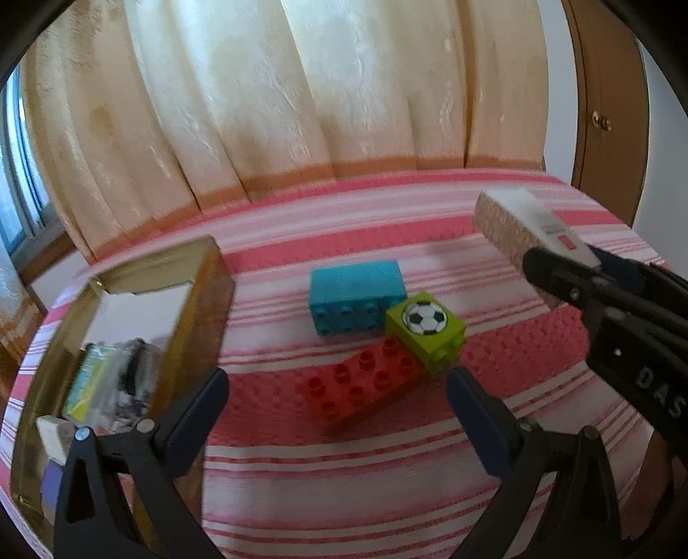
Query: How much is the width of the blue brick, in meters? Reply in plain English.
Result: Best guess: 0.061m.
